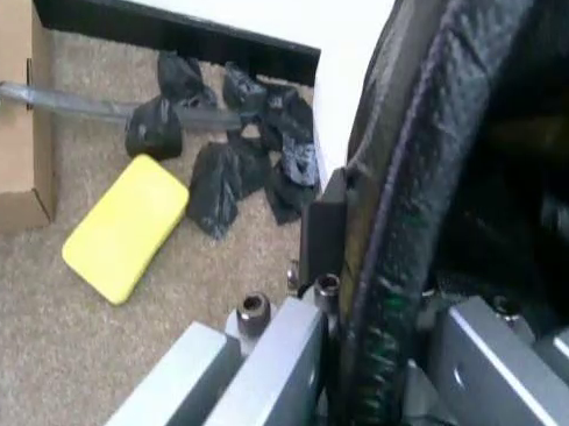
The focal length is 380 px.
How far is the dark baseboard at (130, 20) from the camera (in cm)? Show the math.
Physical size ≈ 4.7 cm
Edges: (125, 42), (134, 4)
Size in the image = √((134 - 125)² + (42 - 4)²) = 39 px
Depth = focal length × physical size / size in the image = 380 × 4.7 / 39 = 45.8 cm
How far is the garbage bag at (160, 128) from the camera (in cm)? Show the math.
Physical size ≈ 5.8 cm
Edges: (126, 128), (180, 128)
Size in the image = 180 - 126 = 54 px
Depth = focal length × physical size / size in the image = 380 × 5.8 / 54 = 40.8 cm
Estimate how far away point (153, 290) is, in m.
0.393
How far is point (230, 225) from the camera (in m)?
0.446
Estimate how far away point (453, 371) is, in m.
0.084
